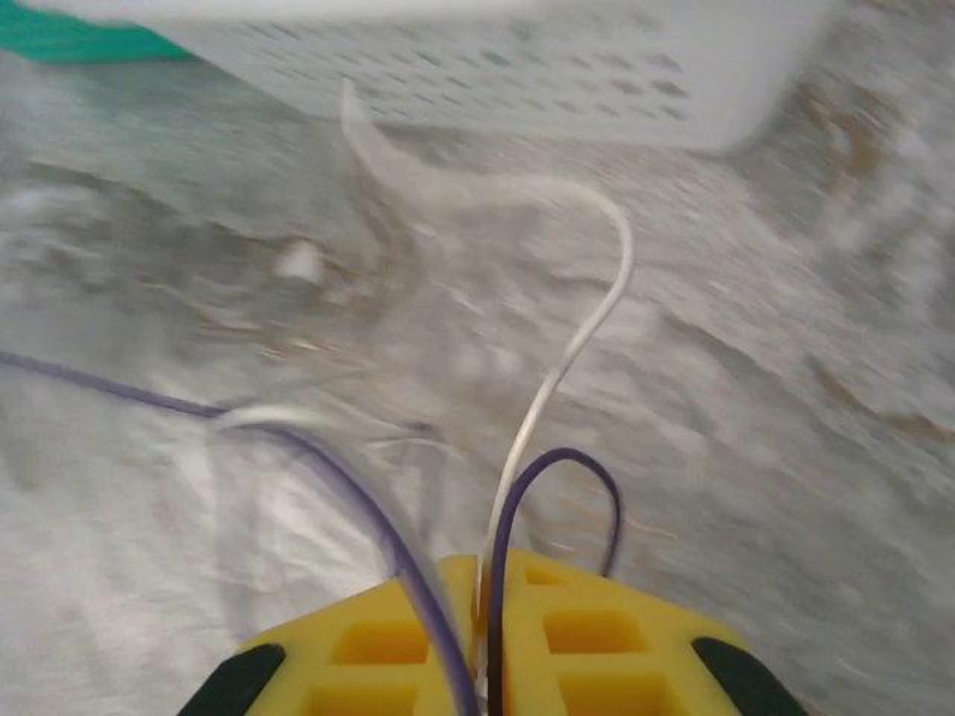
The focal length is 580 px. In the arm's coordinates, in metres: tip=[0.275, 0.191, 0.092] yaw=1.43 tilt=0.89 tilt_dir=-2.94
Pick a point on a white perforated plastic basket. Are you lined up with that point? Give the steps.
White perforated plastic basket: at (678, 73)
Spot straight below the gripper: (593, 583)
Offset right in the picture ≈ 0.042 m
Offset up in the picture ≈ 0.107 m
Picture right, in the arm's axes = (cos(yaw), sin(yaw)) = (cos(1.43), sin(1.43)) = (0.140, 0.990)
Picture up, in the arm's axes = (-sin(yaw), cos(yaw)) = (-0.990, 0.140)
Move = offset right × picture right + offset up × picture up = 0.042 × (0.140, 0.990) + 0.107 × (-0.990, 0.140) = (-0.100, 0.057) m
Goal = tip + move = (0.275, 0.191) + (-0.100, 0.057) = (0.175, 0.248) m
Length of the move = √((-0.100)² + 0.057²) = 0.115 m
Lined up (within 0.02 m)? 0.115 ≥ 0.02, so no
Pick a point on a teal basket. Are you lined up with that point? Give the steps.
Teal basket: at (38, 36)
Spot straight below the gripper: (593, 583)
Offset right in the picture ≈ -0.283 m
Offset up in the picture ≈ 0.295 m
Picture right, in the arm's axes = (cos(yaw), sin(yaw)) = (cos(1.43), sin(1.43)) = (0.140, 0.990)
Picture up, in the arm's axes = (-sin(yaw), cos(yaw)) = (-0.990, 0.140)
Move = offset right × picture right + offset up × picture up = -0.283 × (0.140, 0.990) + 0.295 × (-0.990, 0.140) = (-0.332, -0.239) m
Goal = tip + move = (0.275, 0.191) + (-0.332, -0.239) = (-0.057, -0.048) m
Length of the move = √((-0.332)² + (-0.239)²) = 0.409 m
Lined up (within 0.02 m)? 0.409 ≥ 0.02, so no
